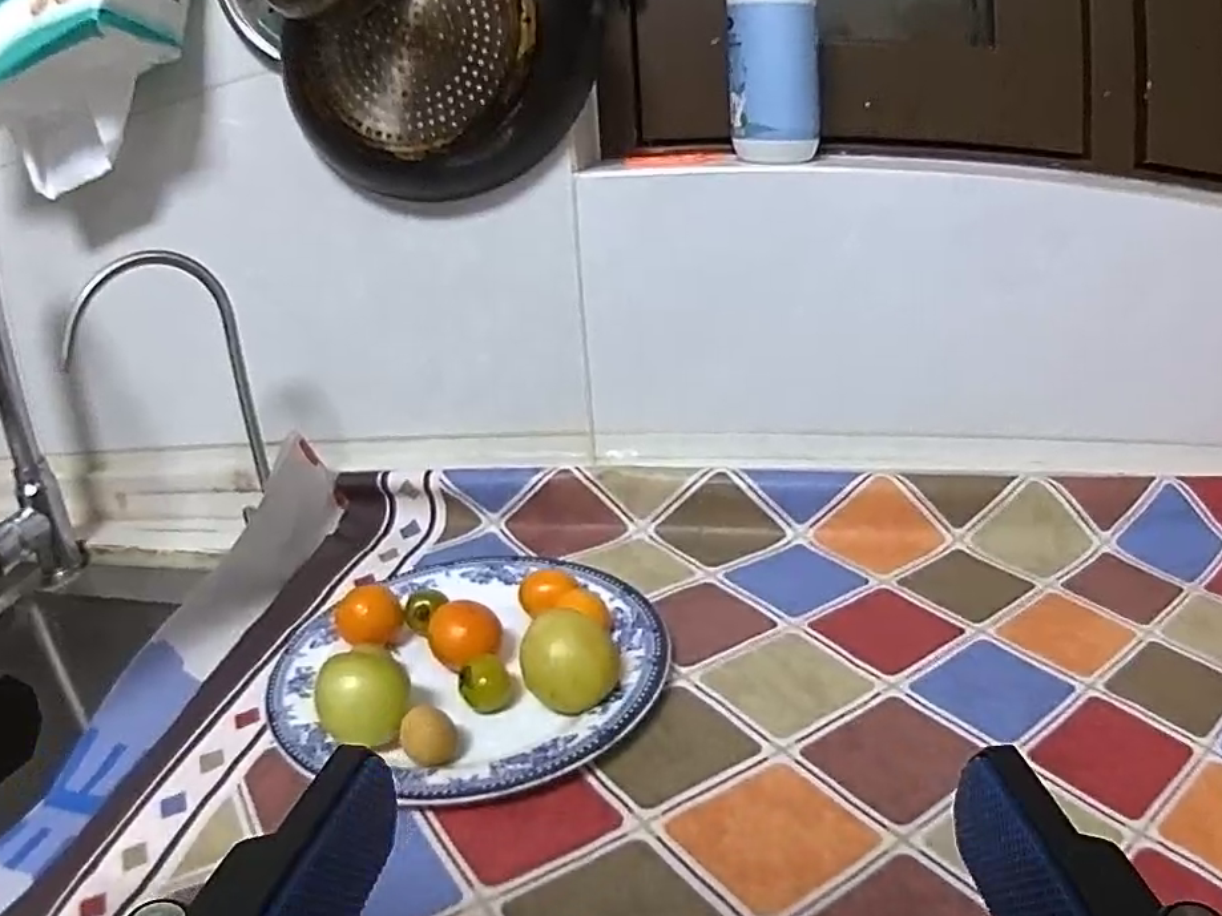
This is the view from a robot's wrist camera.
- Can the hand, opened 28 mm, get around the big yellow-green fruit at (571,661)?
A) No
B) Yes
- A
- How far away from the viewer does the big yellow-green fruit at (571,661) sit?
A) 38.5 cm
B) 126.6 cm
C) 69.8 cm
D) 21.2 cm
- A
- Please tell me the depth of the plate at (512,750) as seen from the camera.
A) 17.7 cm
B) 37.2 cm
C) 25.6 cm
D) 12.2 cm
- B
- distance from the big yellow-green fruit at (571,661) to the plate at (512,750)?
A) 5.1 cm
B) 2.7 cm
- A
